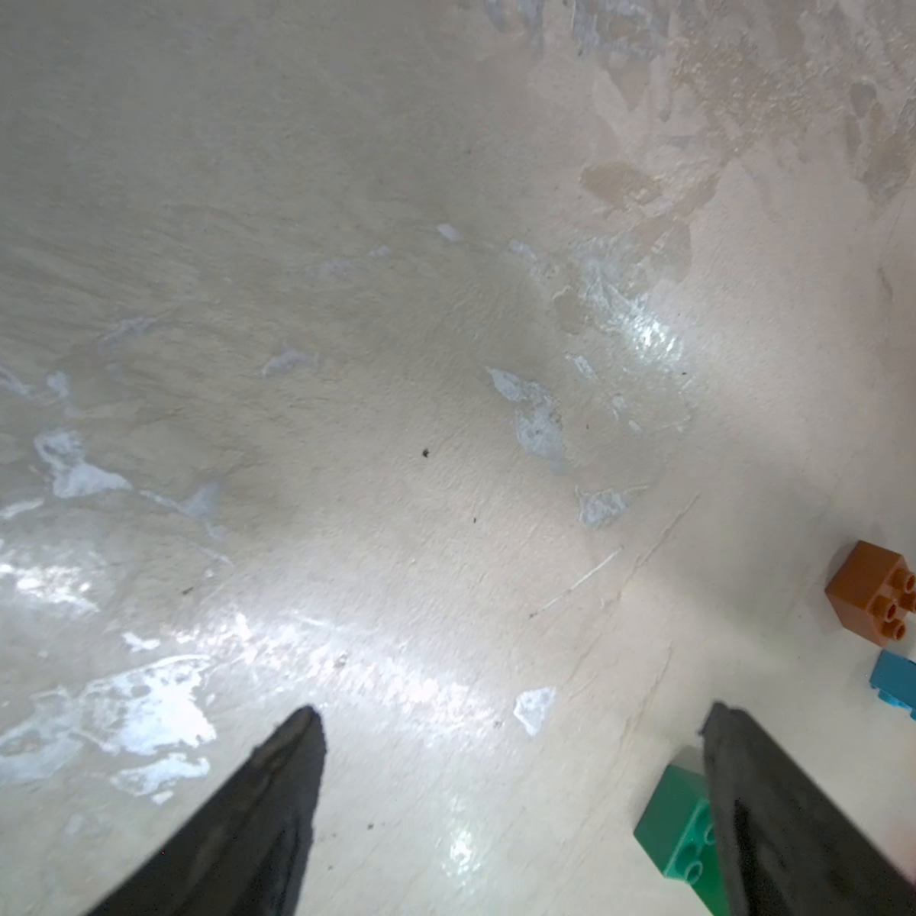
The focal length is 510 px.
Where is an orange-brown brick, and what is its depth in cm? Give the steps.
Location: (872, 593)
Edges: (852, 631), (901, 556)
Size in the image = √((901 - 852)² + (631 - 556)²) = 90 px
True size ≈ 3.9 cm
Depth = focal length · true size / size in the image = 510 · 3.9 / 90 = 22.1 cm
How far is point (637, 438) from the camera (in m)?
0.172
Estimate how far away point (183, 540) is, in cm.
11.7
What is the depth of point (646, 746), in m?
0.201
